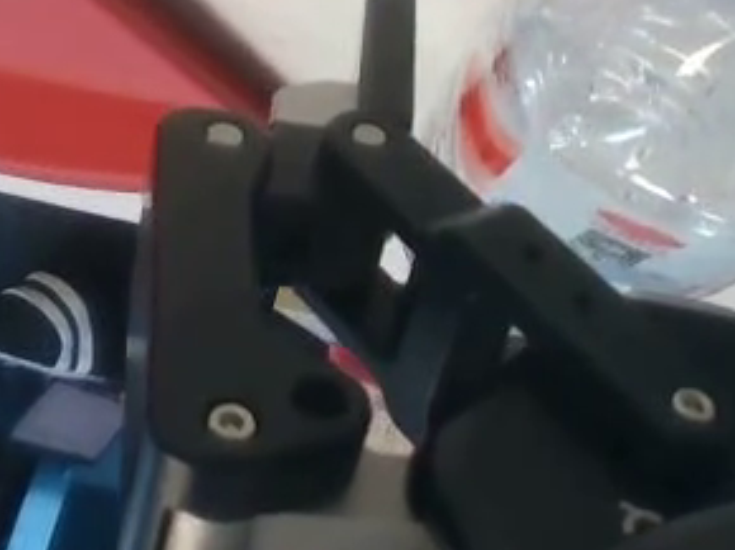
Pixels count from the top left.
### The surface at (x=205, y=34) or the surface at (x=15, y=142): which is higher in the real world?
surface at (x=15, y=142)

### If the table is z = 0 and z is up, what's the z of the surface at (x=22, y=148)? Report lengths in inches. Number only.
0.9

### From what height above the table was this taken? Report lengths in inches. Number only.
4.6

